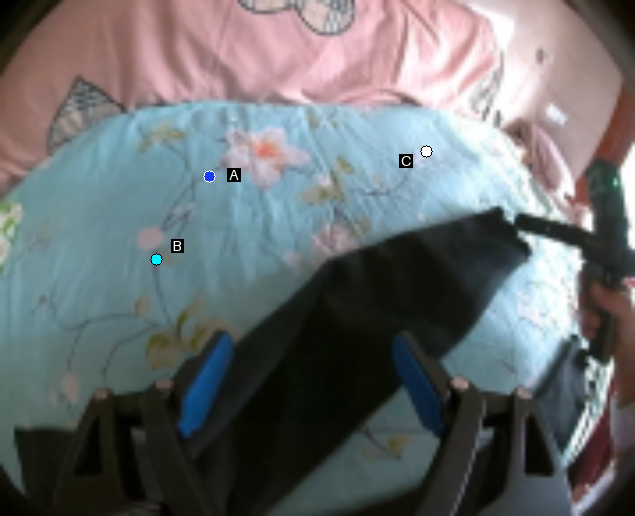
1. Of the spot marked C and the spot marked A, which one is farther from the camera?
Depth comparison of the spot marked A and the spot marked C: the farther is the spot marked C.
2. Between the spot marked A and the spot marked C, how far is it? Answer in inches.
Straight-line distance, the spot marked C to the spot marked A: 12.4 inches.
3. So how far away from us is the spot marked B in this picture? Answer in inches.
The distance from the camera to the spot marked B is 7.7 inches.
